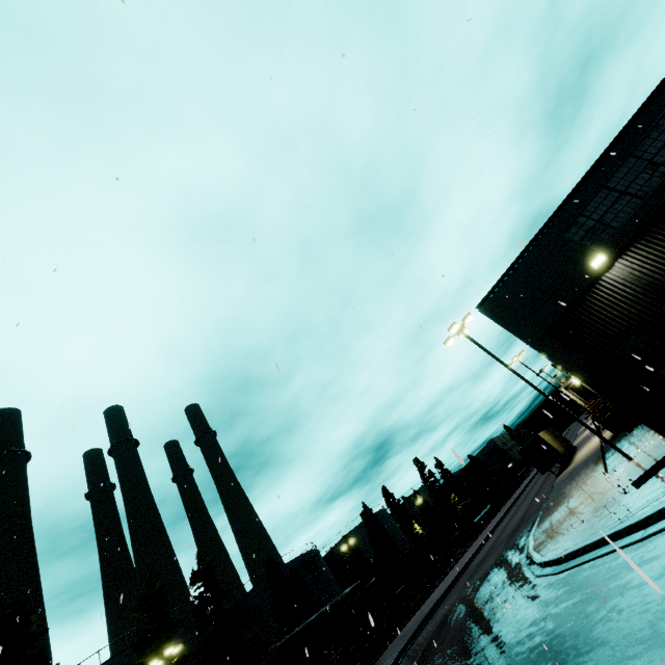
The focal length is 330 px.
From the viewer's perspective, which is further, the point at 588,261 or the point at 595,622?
the point at 588,261

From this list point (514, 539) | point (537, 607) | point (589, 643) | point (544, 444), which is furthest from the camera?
point (544, 444)

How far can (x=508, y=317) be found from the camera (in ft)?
45.0

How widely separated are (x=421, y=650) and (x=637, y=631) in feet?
56.7

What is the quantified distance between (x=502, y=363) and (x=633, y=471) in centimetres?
747

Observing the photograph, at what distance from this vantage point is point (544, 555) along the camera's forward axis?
13.1 meters

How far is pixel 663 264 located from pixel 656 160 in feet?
12.8

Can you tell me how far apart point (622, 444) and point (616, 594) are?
57.3ft

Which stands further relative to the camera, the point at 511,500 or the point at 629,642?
the point at 511,500

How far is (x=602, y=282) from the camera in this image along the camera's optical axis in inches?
479

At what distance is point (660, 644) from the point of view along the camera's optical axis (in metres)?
5.18

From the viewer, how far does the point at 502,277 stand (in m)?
14.1

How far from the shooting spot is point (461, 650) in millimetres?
12727

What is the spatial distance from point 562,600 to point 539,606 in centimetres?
133

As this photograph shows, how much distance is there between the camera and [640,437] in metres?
17.9

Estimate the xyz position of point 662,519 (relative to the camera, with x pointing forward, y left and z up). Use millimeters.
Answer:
(8266, -8201, -4636)

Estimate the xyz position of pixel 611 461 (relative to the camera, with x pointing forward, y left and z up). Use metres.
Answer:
(18.78, -15.76, -7.31)

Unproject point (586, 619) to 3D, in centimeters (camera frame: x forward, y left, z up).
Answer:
(748, -571, -646)

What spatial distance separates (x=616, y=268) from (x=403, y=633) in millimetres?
29968

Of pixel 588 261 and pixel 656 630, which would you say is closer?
pixel 656 630

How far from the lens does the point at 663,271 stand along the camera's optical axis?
11195 millimetres

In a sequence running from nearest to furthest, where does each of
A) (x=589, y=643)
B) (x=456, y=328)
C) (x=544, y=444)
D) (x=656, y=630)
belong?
1. (x=656, y=630)
2. (x=589, y=643)
3. (x=456, y=328)
4. (x=544, y=444)

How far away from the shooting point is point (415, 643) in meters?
21.1
